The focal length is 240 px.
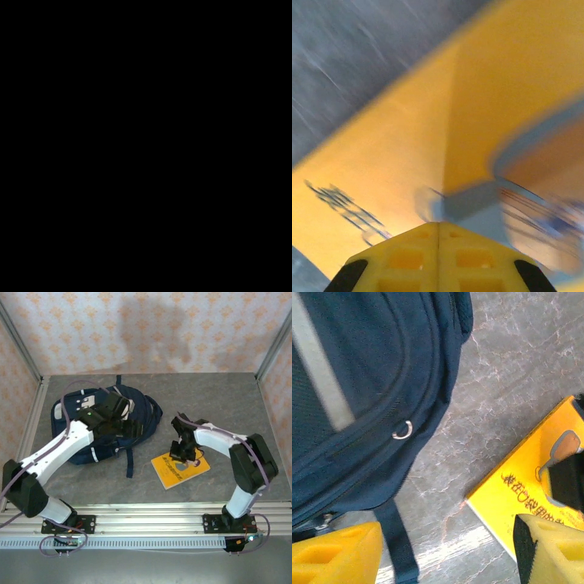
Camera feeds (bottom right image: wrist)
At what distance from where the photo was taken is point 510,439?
1.021 feet

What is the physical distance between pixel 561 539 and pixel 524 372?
0.29m

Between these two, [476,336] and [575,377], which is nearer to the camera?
[476,336]

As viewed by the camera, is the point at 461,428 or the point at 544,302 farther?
the point at 544,302

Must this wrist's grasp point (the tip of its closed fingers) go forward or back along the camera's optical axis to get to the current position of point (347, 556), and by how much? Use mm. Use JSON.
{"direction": "back", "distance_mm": 28}

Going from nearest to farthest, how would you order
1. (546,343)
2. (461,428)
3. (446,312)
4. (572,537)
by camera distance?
(572,537) → (446,312) → (461,428) → (546,343)

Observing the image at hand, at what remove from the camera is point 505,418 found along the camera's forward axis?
0.31 metres

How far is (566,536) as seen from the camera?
7.1cm

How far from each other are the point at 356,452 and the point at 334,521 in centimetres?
14.3

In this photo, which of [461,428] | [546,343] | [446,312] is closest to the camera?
[446,312]

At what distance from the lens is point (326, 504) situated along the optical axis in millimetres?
147

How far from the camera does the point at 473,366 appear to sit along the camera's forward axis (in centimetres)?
30.4

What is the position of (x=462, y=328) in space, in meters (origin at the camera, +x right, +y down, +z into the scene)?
(0.025, -0.109, 0.237)

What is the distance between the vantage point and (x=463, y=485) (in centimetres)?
28.9

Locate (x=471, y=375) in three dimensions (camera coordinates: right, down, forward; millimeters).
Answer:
(42, -80, 302)

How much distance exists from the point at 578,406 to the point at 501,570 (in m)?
0.22

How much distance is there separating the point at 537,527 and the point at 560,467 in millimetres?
195

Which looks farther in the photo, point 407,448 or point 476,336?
point 476,336

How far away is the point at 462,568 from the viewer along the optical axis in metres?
0.28

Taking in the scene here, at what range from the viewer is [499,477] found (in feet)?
0.96

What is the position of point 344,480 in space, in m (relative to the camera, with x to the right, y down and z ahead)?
(-0.055, 0.025, 0.143)

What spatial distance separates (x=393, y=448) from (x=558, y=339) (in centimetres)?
31.3

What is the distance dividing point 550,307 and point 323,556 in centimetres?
40.6

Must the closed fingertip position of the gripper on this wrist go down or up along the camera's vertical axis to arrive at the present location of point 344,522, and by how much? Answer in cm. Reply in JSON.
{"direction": "down", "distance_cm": 5.3}

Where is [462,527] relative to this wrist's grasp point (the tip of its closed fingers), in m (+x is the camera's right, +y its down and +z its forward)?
(0.026, 0.072, 0.193)

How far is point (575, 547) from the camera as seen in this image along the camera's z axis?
0.07 m

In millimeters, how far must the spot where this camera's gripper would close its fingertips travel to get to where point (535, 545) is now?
34
